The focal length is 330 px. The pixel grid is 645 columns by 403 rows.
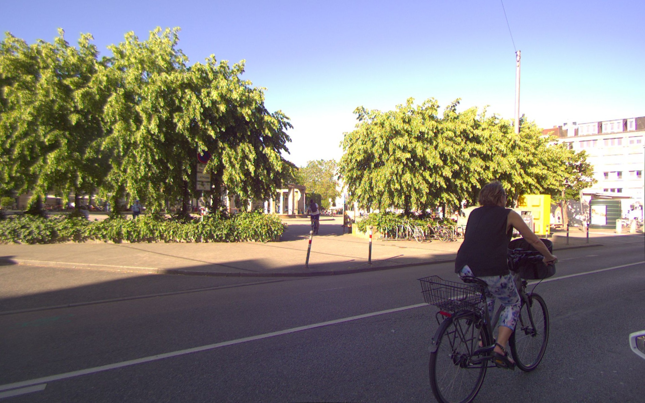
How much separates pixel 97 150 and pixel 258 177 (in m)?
5.86

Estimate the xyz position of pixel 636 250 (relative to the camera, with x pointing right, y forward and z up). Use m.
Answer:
(12.03, 12.76, -1.72)

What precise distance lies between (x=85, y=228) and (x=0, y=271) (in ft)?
16.1

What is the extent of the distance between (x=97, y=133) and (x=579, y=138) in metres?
82.8

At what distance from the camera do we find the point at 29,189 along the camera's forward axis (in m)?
11.6

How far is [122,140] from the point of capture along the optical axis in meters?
11.7

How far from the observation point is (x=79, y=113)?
42.0ft

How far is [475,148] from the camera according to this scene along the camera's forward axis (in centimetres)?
1804

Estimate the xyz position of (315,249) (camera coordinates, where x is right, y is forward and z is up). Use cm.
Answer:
(-32, 1174, -157)

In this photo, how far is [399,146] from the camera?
1600 cm

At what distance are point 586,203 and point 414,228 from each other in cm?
2691

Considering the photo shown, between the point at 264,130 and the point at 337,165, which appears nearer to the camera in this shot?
the point at 264,130

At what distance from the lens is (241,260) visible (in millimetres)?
9251

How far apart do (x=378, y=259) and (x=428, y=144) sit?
8512mm

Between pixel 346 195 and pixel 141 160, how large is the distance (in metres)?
9.45

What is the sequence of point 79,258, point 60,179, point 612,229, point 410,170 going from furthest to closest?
point 612,229
point 410,170
point 60,179
point 79,258

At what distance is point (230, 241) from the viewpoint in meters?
13.3

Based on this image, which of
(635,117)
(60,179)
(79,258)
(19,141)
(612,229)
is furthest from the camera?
(635,117)

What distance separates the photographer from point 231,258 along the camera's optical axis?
9.45m

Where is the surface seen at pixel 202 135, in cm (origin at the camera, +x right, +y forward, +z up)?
(-476, 1279, 255)

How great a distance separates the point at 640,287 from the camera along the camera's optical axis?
639cm

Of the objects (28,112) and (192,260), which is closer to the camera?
(192,260)

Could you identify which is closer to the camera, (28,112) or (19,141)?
(28,112)
